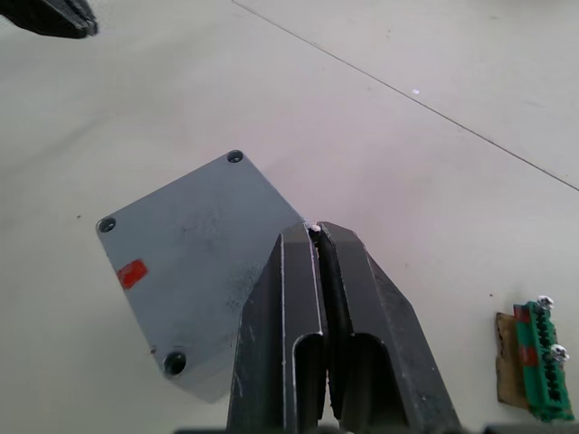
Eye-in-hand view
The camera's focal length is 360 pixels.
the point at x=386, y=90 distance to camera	27 centimetres.
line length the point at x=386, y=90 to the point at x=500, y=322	18 centimetres.
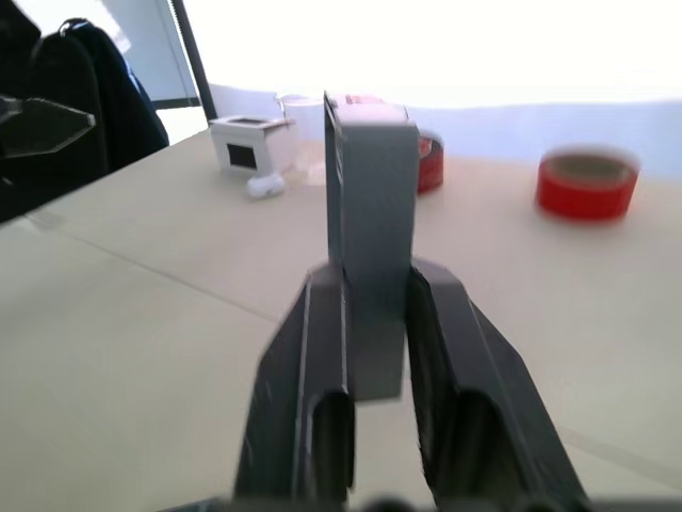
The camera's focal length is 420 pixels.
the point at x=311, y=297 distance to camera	8 centimetres.
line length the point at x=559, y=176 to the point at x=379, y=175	47 centimetres.
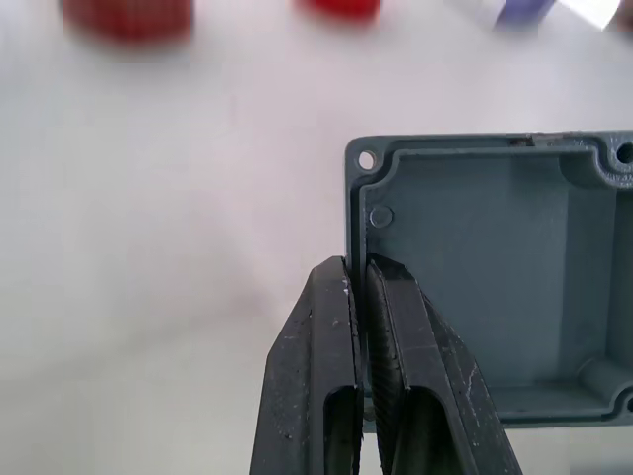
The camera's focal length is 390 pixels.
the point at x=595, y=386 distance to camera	10 centimetres.
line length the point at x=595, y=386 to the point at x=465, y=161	7 centimetres.
